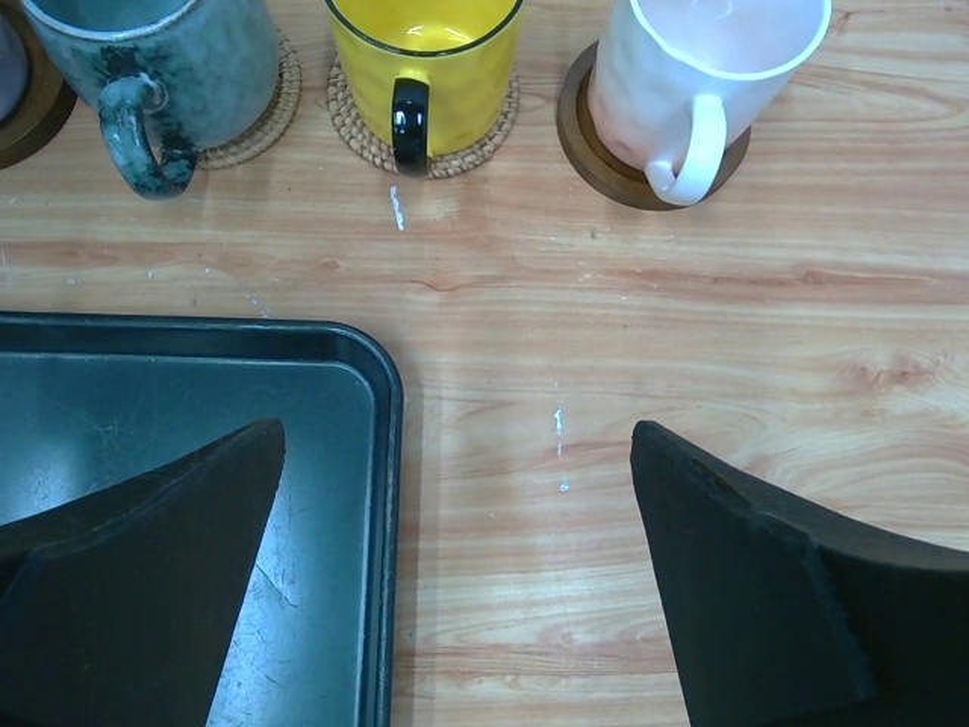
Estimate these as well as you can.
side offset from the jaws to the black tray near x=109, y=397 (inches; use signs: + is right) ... -6.9
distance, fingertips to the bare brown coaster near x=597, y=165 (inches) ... 8.7
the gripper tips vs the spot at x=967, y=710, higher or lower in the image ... higher
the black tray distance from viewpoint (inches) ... 11.3
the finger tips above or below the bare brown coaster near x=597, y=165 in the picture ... below
